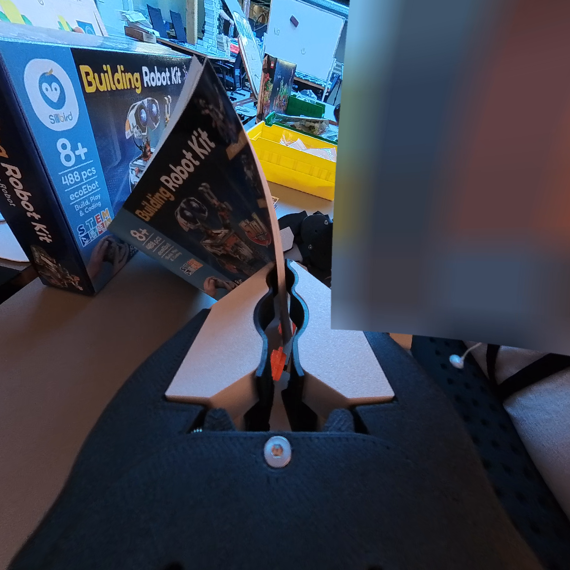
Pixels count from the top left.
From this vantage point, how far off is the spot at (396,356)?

Approx. 75 mm.

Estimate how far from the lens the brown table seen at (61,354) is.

Approx. 233 mm.

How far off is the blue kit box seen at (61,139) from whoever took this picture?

Approx. 198 mm.

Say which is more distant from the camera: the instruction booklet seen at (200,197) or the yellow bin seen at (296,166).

The yellow bin.

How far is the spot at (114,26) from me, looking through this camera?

Approx. 2511 mm.

